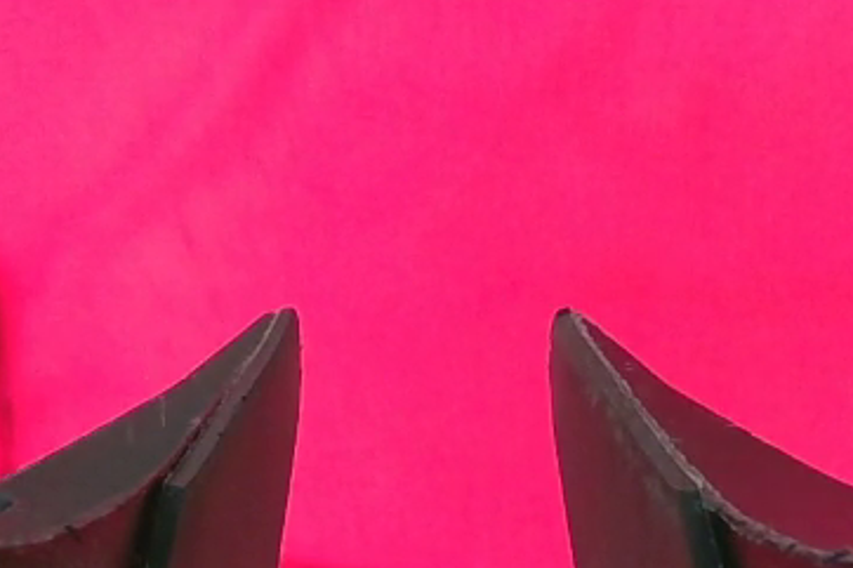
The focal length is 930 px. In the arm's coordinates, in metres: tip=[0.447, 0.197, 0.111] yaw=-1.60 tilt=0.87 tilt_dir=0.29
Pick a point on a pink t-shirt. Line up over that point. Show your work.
Pink t-shirt: pixel (790, 69)
Spot straight below the gripper: (550, 272)
Gap right in the image ≈ 0.056 m
Gap up in the image ≈ 0.050 m
Image right, in the arm's axes = (cos(yaw), sin(yaw)) = (cos(-1.60), sin(-1.60)) = (-0.029, -1.000)
Image up, in the arm's axes = (-sin(yaw), cos(yaw)) = (1.000, -0.029)
Move = gap right × image right + gap up × image up = 0.056 × (-0.029, -1.000) + 0.050 × (1.000, -0.029) = (0.048, -0.057) m
Target = tip + move = (0.447, 0.197) + (0.048, -0.057) = (0.495, 0.140) m
Length of the move = √(0.048² + (-0.057)²) = 0.075 m
Lined up before moving (within 0.02 m)? 0.075 ≥ 0.02, so no
